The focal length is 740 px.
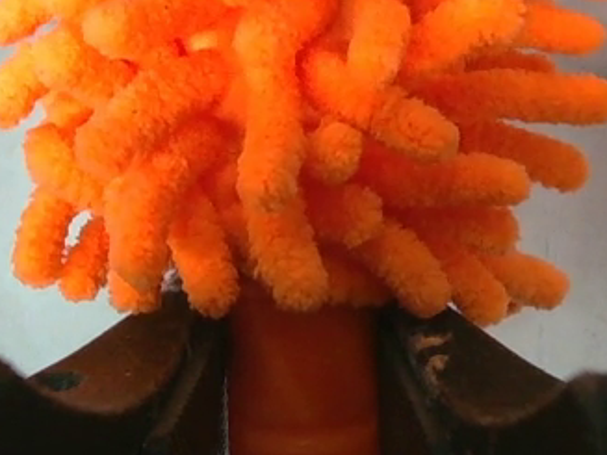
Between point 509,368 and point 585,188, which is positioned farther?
point 585,188

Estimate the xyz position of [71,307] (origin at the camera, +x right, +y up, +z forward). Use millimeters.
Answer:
(-97, -33, 314)

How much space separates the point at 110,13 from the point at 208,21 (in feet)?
0.040

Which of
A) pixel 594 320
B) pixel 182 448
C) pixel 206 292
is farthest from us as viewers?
pixel 594 320

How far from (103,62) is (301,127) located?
1.05 inches

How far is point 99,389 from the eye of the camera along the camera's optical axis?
2.89 inches

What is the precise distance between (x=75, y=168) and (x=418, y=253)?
1.87 inches

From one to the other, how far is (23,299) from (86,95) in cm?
25.3

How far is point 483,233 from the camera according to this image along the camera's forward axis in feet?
0.346

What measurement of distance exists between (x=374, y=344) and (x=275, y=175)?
0.033 metres

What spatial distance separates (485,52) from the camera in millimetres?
93

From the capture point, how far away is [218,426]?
3.87 inches

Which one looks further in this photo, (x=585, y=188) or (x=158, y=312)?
(x=585, y=188)

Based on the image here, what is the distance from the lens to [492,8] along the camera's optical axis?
0.089m

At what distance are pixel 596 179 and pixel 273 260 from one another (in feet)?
0.608

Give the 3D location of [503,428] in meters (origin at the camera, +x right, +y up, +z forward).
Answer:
(0.012, -0.012, 0.045)

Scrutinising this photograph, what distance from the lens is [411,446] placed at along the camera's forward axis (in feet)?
0.248

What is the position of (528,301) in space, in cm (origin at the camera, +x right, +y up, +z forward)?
(3.4, -1.1, 11.3)

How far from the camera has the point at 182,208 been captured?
95 millimetres

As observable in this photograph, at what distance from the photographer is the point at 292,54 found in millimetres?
90

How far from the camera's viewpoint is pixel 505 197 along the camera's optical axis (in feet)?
0.324

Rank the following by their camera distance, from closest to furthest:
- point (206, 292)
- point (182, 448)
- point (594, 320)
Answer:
1. point (182, 448)
2. point (206, 292)
3. point (594, 320)

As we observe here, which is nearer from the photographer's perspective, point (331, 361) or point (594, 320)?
point (331, 361)
